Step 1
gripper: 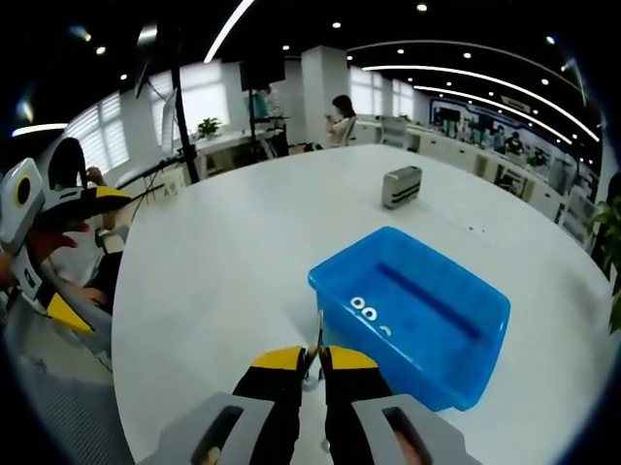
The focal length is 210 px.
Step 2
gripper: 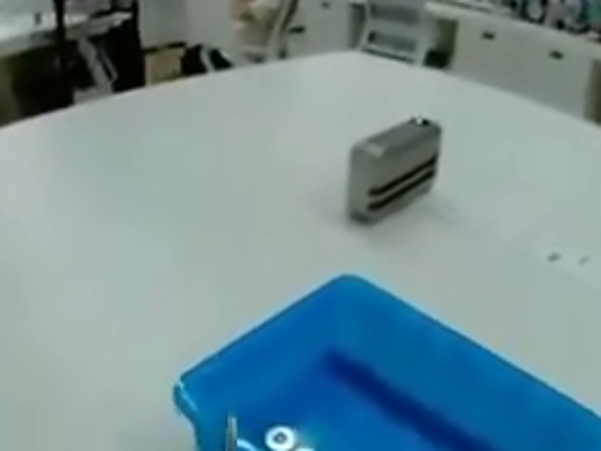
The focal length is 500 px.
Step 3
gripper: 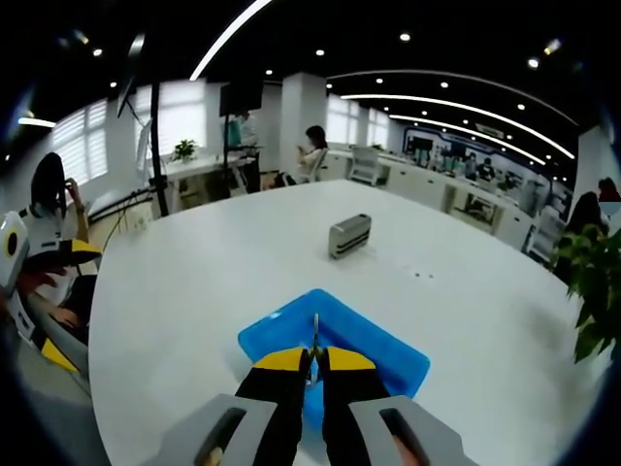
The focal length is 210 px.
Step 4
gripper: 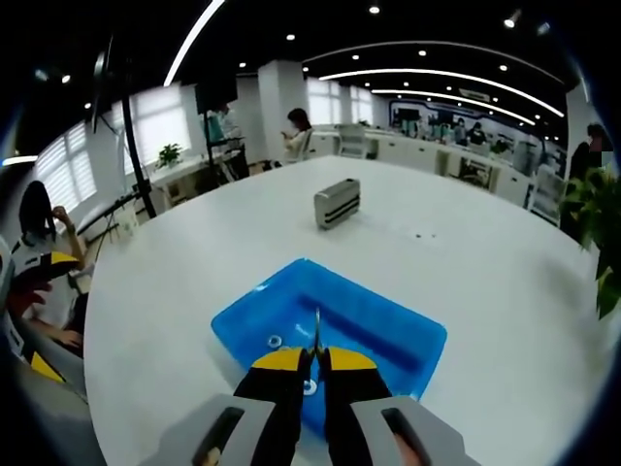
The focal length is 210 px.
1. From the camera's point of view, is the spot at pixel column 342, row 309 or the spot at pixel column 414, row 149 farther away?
spot at pixel column 414, row 149
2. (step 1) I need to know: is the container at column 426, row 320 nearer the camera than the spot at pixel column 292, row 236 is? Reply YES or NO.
YES
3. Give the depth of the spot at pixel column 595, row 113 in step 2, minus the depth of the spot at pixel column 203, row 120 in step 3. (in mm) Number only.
-766
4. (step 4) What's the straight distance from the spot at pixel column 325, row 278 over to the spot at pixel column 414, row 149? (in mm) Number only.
2511
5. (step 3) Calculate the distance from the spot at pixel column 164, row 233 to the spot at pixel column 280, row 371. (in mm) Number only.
568
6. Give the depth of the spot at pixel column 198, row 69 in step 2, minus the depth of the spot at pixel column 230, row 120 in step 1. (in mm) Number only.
-1291
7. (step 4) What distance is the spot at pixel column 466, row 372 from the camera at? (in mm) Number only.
136
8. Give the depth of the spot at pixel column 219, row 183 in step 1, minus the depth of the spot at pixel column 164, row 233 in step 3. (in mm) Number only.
72
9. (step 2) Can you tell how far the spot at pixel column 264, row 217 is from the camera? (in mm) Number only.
423
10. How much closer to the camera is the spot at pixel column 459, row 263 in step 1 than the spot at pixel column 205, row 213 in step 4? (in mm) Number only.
256
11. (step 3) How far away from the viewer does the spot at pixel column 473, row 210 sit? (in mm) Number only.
3521
